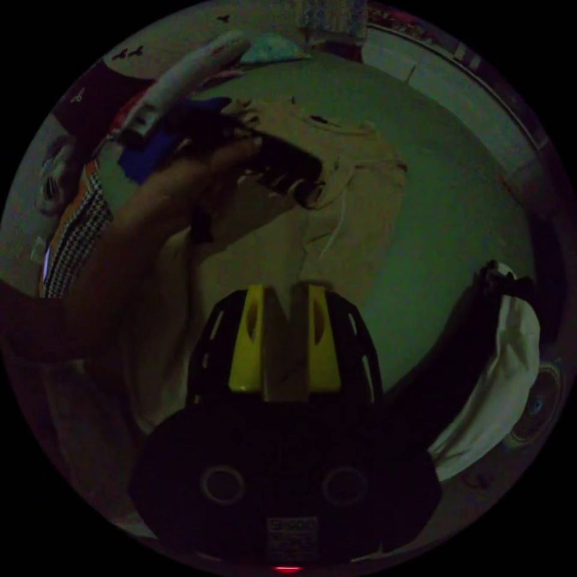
The distance between the camera and point (350, 146) comes out to 0.267 m.
From the viewpoint of this photo, point (390, 211) is 0.249 m away.
In camera coordinates, point (389, 156) has a depth of 0.260 m.
From the lens, point (362, 163) is about 0.256 m away.
From where the picture was taken, point (387, 202) is about 0.249 m away.
In camera coordinates, point (392, 182) has a depth of 0.253 m.
